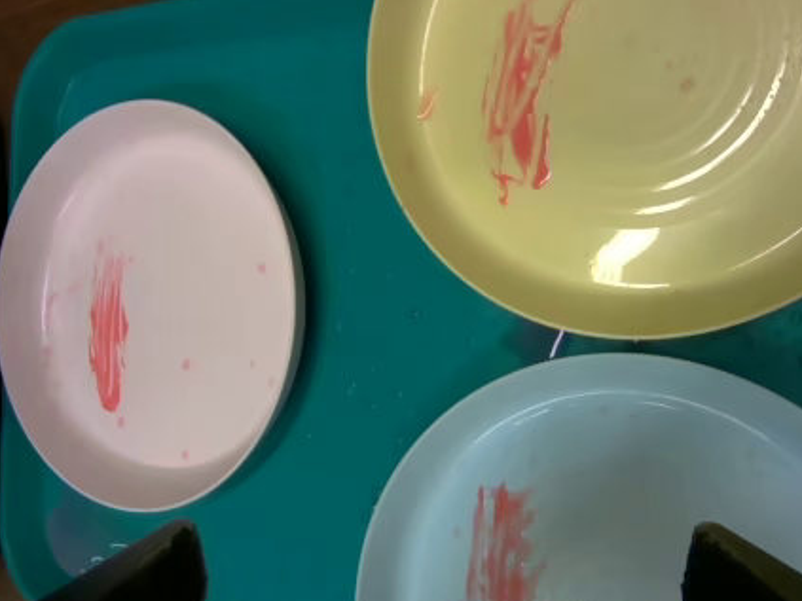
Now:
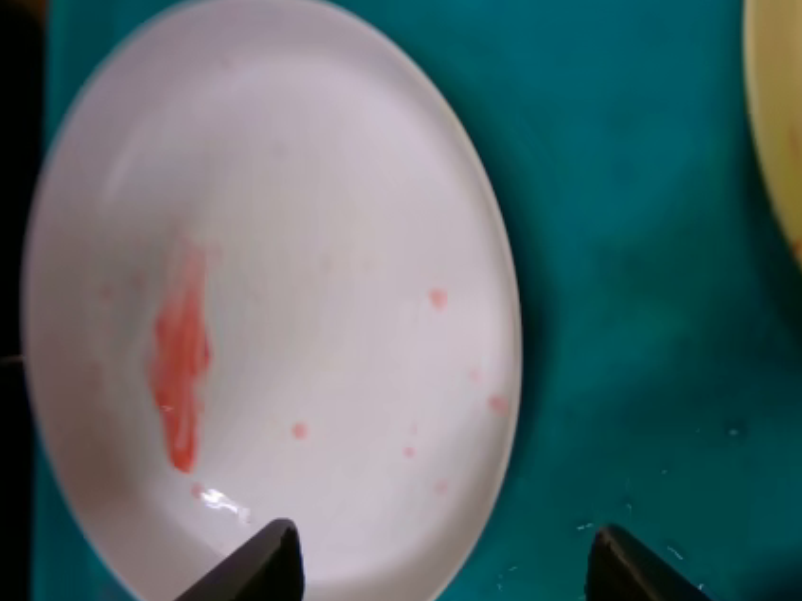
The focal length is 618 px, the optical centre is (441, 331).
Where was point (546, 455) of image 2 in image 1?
[328, 351]
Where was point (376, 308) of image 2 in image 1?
[228, 280]
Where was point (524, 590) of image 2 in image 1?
[323, 436]
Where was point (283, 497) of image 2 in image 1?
[179, 413]
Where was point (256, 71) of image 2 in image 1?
[148, 145]
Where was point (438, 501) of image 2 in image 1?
[270, 389]
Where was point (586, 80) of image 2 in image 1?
[329, 140]
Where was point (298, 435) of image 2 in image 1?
[186, 368]
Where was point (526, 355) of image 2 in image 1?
[312, 294]
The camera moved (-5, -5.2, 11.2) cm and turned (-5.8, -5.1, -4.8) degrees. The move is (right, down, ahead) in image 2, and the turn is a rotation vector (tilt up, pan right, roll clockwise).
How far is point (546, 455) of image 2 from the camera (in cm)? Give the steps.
Match in image 1: (328, 351)
Lens distortion: small
Without the rotation = (328, 351) rotated by (5.8, 5.1, 4.8) degrees = (385, 281)
Shift in y = 281 − 455 = -174 px
Pixels from centre = 281 − 331 = -50 px
Depth = (focal length × move down − pixels from centre × move ahead) ÷ shift = (618 × (-5.2) − (-50) × 11.2) ÷ (-174) = (-3213.6 − (-560)) ÷ (-174) = -2653.6 ÷ (-174) = 15.3 cm
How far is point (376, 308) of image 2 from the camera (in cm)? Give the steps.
Match in image 1: (228, 280)
Lens distortion: small
Without the rotation = (228, 280) rotated by (5.8, 5.1, 4.8) degrees = (293, 203)
Shift in y = 203 − 308 = -105 px
Pixels from centre = 203 − 331 = -128 px
Depth = (focal length × move down − pixels from centre × move ahead) ÷ shift = (618 × (-5.2) − (-128) × 11.2) ÷ (-105) = (-3213.6 − (-1433.6)) ÷ (-105) = -1780 ÷ (-105) = 17.0 cm
